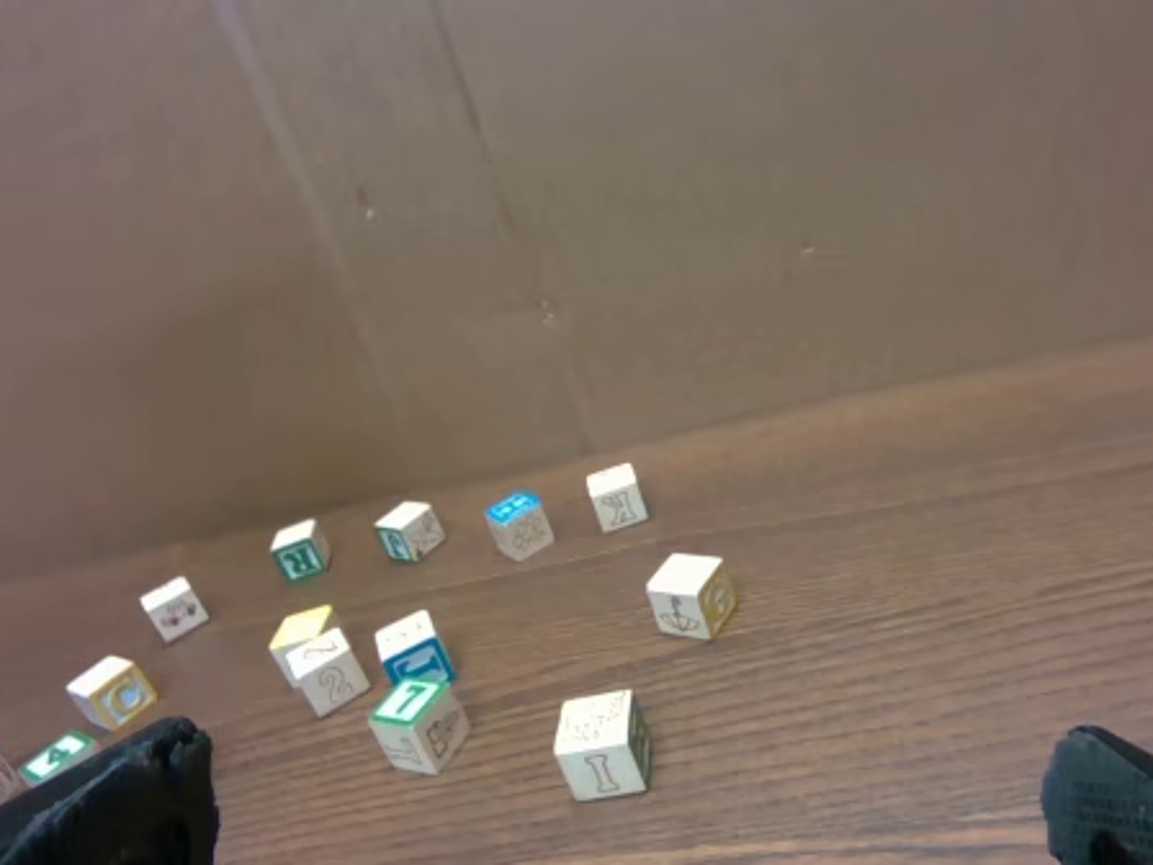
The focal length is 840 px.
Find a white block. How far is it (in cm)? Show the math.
Location: (600, 742)
Endpoints: (593, 695), (611, 797)
Span in pixels = √((611 - 593)² + (797 - 695)²) = 104 px
Actual span ≈ 4.0 cm
Depth = focal length · actual span / span in pixels = 840 · 4.0 / 104 = 32.3 cm
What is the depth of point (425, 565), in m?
0.571
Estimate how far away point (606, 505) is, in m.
0.529
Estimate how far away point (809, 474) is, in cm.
53.3
